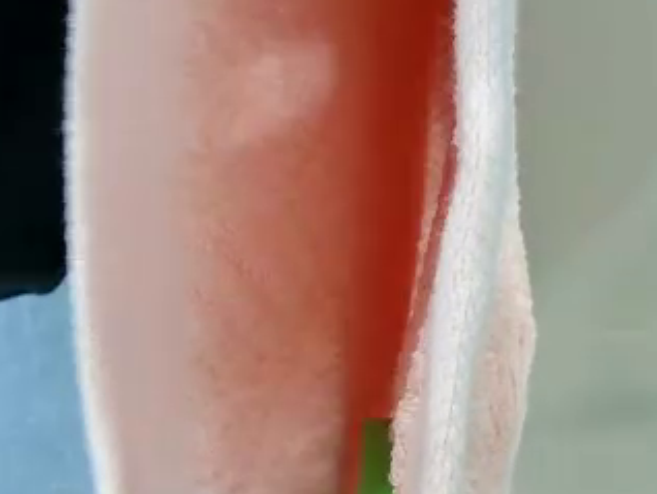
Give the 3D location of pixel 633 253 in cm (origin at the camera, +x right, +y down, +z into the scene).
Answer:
(19.2, 0.3, 44.7)

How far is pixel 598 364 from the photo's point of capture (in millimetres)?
466

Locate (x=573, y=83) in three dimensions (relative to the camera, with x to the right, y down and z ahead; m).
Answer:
(0.151, -0.103, 0.442)

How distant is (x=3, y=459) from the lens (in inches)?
71.93

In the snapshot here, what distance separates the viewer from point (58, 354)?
5.564 feet

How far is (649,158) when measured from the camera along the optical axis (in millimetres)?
435

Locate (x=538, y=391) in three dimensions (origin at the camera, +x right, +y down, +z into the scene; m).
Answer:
(0.139, 0.097, 0.481)

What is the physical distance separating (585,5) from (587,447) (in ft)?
0.962

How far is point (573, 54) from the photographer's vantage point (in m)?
0.438

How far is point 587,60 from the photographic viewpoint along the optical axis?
436 mm

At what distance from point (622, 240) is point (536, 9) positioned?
15.7 centimetres

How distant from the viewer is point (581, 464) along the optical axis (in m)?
0.480

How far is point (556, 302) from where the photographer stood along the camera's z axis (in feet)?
1.534

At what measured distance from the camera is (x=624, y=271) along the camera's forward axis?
1.480 feet

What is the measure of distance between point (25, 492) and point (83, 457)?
10.41 inches
